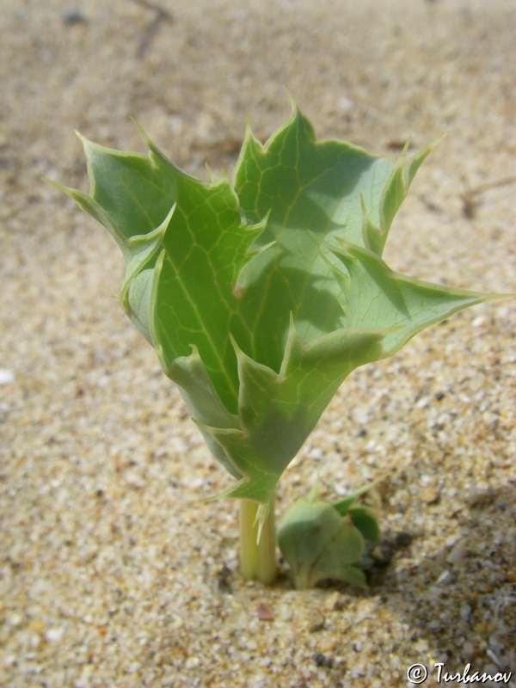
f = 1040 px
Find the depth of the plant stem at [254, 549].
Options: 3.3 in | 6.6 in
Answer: 6.6 in
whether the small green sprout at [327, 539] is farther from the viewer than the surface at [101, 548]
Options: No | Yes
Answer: No
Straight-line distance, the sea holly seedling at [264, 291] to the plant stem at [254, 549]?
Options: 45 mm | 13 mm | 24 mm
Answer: 45 mm
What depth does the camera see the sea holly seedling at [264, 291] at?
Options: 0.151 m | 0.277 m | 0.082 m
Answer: 0.151 m
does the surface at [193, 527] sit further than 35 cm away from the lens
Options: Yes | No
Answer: No
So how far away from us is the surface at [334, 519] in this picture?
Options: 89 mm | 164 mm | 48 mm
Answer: 164 mm
